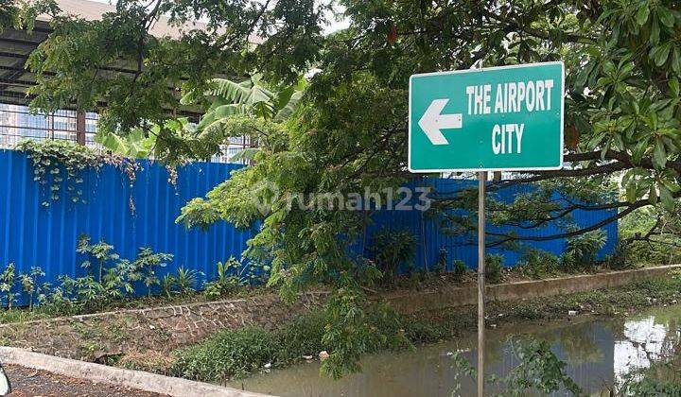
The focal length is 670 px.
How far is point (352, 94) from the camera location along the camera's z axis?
7078mm

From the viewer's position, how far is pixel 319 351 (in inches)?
352

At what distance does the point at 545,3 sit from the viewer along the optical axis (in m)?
7.72

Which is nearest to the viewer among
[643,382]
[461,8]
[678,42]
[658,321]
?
[678,42]

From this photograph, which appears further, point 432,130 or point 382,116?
point 382,116

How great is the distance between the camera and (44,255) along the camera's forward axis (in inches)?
329

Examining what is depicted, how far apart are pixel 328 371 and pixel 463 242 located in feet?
24.9

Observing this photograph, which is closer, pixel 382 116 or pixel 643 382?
pixel 643 382

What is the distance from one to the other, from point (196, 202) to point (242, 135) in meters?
1.28

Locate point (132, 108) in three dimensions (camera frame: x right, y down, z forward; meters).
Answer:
(-1.71, -0.75, 5.54)

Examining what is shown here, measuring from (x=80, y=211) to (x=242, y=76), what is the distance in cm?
307

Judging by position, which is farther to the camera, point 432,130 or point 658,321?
point 658,321

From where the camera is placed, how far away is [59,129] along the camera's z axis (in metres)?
12.9

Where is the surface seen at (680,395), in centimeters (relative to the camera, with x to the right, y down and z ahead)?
(241, 140, 475)

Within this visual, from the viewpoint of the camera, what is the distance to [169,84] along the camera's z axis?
21.9 ft

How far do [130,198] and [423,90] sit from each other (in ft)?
20.8

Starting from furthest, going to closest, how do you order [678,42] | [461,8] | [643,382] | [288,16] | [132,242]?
[132,242] → [461,8] → [288,16] → [643,382] → [678,42]

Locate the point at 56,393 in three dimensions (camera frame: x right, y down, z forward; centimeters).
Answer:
(-234, 161, 552)

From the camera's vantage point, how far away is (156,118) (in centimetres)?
573

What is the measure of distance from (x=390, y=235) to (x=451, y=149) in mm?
8035

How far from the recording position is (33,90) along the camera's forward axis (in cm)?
551

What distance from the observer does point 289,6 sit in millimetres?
6320

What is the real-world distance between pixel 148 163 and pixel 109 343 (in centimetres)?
274
